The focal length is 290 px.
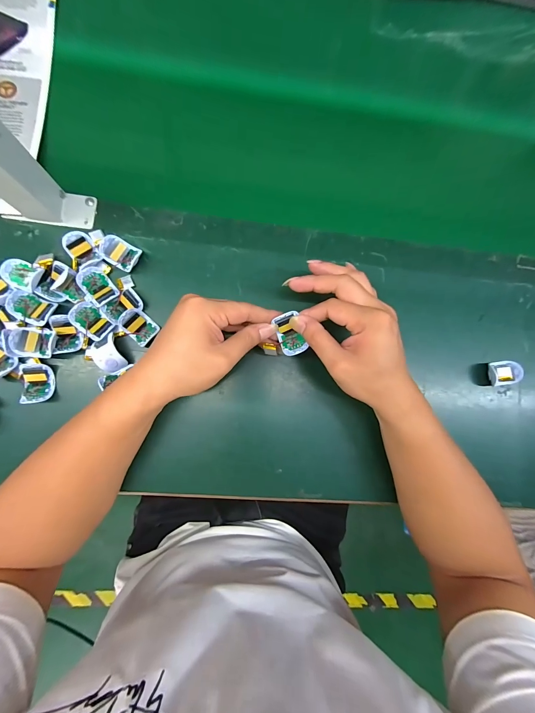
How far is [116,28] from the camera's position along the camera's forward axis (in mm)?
412

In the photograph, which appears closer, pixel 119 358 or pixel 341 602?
pixel 119 358

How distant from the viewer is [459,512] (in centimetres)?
28.9

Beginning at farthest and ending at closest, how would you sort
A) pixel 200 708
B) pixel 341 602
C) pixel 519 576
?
pixel 341 602 → pixel 519 576 → pixel 200 708

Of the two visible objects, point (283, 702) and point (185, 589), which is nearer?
point (283, 702)

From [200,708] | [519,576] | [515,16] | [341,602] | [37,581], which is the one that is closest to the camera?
[200,708]

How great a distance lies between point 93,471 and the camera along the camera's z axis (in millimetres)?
254

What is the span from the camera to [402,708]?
20.3 cm

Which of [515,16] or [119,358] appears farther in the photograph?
[515,16]

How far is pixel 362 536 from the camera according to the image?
1.167 metres

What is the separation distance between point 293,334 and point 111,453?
0.664ft

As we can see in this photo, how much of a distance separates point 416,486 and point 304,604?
0.163m

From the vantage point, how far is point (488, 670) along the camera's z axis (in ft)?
0.745

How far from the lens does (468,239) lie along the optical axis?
0.736 meters

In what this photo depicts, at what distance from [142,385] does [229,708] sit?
0.742 feet

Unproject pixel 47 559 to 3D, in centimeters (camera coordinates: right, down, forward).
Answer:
(-19.6, 18.1, 26.0)

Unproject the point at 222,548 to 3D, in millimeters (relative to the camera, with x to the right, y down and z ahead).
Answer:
(-57, 245, 371)

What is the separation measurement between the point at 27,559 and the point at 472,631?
390 millimetres

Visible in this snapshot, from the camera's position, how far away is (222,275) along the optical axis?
0.354m

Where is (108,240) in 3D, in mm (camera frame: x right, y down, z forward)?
(-179, -131, 328)

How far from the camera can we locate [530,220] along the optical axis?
0.637m

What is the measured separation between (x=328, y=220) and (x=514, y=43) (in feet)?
1.590

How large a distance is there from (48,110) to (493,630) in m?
0.718
